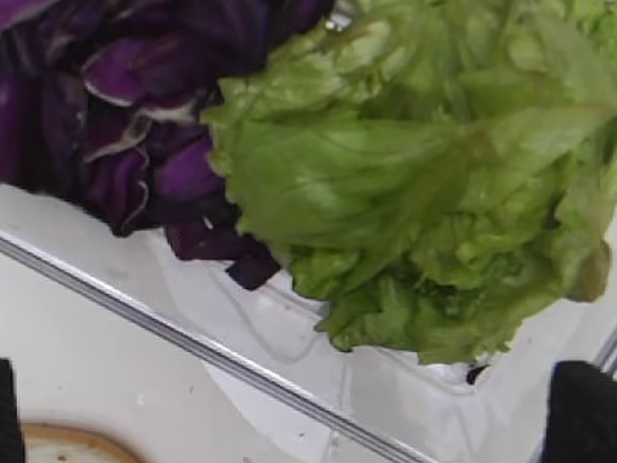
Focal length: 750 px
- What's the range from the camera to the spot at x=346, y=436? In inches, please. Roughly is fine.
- 9 inches.
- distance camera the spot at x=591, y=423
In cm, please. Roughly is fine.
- 10 centimeters.
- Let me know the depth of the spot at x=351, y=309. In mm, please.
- 200 millimeters.
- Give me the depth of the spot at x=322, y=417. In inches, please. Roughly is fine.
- 9 inches.
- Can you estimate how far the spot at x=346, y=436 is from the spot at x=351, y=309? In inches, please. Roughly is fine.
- 2 inches.
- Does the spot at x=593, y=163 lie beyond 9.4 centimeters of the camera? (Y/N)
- Y.
